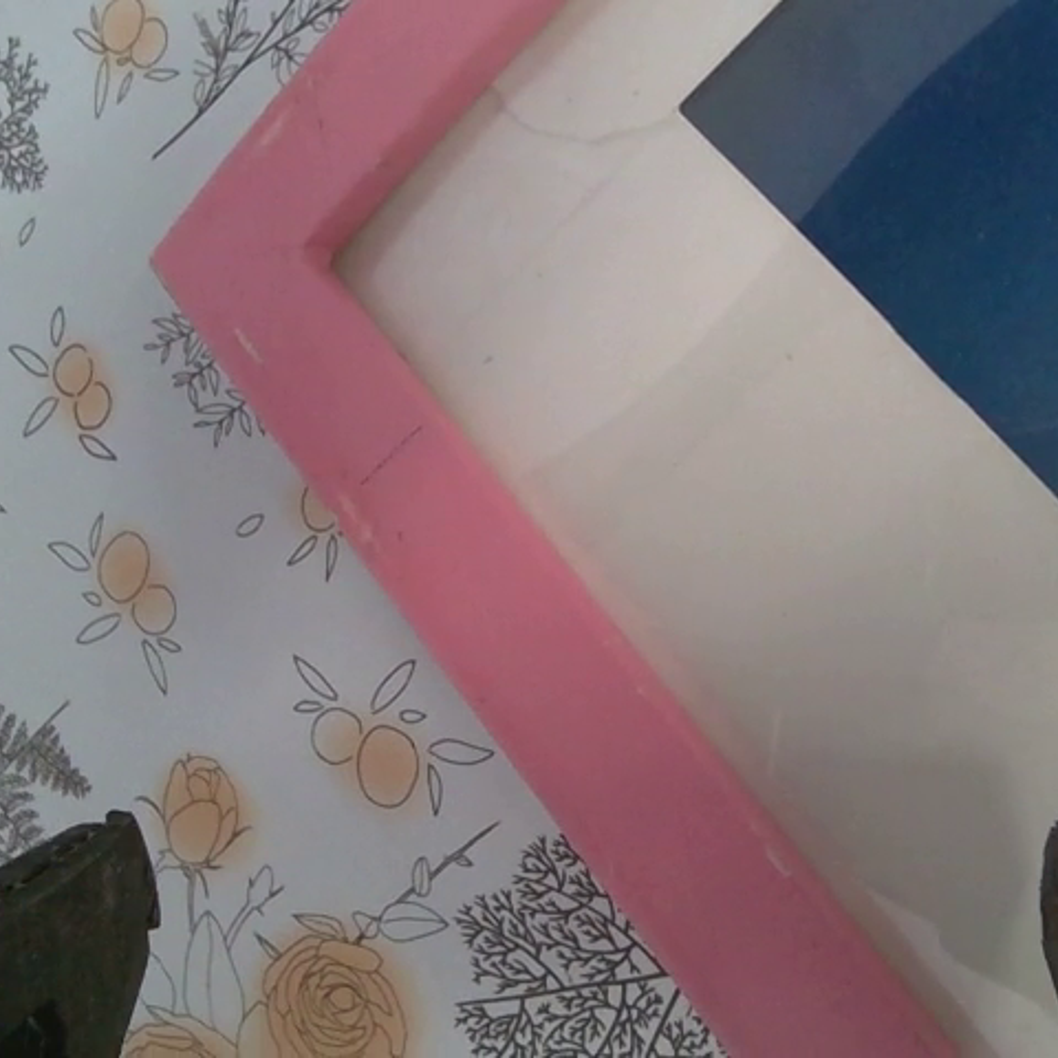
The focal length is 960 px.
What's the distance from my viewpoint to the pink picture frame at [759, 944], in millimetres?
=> The camera is 122 millimetres from the pink picture frame at [759, 944].
